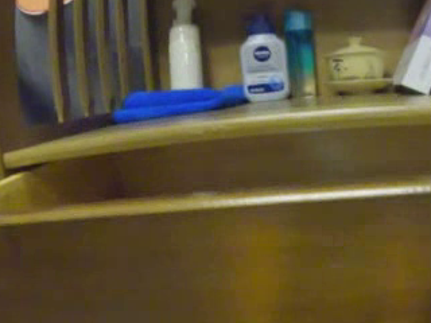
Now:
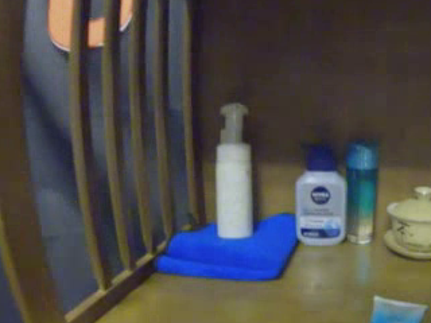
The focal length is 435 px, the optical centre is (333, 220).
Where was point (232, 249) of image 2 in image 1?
[183, 95]
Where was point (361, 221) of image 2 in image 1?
[304, 80]
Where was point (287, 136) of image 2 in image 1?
[231, 19]
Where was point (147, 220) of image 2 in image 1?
[110, 80]
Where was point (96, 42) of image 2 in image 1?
out of view
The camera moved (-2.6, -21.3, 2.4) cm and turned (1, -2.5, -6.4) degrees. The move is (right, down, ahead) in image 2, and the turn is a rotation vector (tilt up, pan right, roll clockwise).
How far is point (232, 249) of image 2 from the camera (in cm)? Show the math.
In image 1: (183, 95)
Lens distortion: too large to triangulate
Depth by eye ≈ 45.0 cm
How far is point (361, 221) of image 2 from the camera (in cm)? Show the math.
In image 1: (304, 80)
Lens distortion: too large to triangulate
Depth by eye ≈ 54.2 cm
